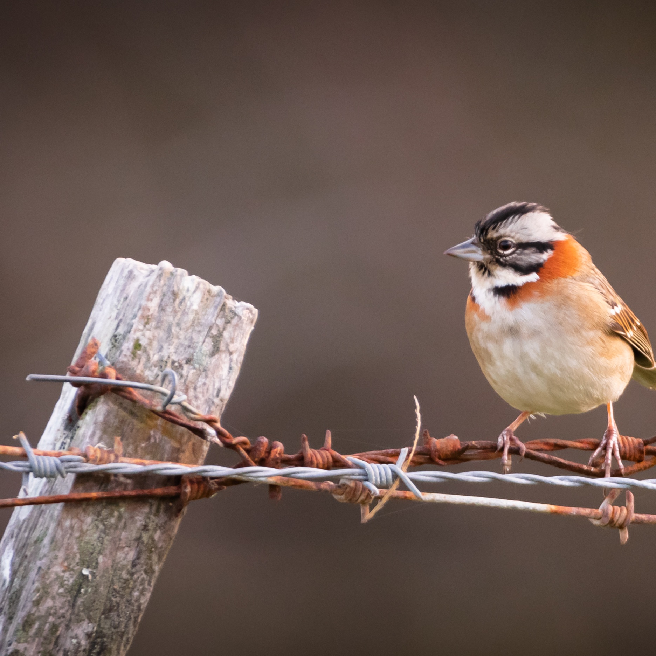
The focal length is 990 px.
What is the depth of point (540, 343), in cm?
36.7
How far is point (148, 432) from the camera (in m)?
0.293
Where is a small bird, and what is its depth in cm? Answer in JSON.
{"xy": [552, 325], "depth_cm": 37.0}
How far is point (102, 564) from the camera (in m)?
0.284
